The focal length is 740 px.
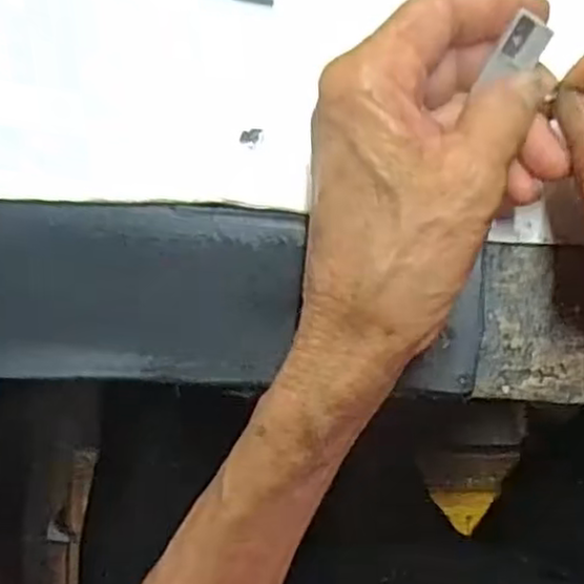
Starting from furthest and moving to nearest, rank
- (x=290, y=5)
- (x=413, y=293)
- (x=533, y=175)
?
(x=290, y=5) > (x=533, y=175) > (x=413, y=293)

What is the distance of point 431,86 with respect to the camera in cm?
22.6

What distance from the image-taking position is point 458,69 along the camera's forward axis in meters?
0.232

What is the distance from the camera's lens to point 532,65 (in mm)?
227

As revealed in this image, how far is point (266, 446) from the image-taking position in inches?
8.15

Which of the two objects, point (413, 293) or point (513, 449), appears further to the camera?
point (513, 449)

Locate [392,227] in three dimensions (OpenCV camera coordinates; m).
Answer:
(0.026, -0.016, 0.191)

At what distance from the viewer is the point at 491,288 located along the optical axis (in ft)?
0.857

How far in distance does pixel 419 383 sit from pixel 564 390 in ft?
0.189

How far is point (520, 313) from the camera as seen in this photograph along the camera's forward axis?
0.261 metres

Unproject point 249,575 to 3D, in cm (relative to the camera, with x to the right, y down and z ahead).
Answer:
(-1.3, 8.6, 22.0)

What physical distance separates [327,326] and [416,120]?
0.062 meters

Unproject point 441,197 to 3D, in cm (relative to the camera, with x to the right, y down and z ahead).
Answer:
(3.9, -2.4, 18.9)

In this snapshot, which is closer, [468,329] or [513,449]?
[468,329]

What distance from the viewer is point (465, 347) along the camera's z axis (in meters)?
0.249

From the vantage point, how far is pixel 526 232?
0.257 metres

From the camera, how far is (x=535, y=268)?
261 mm

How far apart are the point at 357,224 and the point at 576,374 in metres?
0.118

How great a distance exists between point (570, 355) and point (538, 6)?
11.8 centimetres

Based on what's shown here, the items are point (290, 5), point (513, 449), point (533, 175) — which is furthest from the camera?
point (513, 449)

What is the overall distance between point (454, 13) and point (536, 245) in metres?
0.086
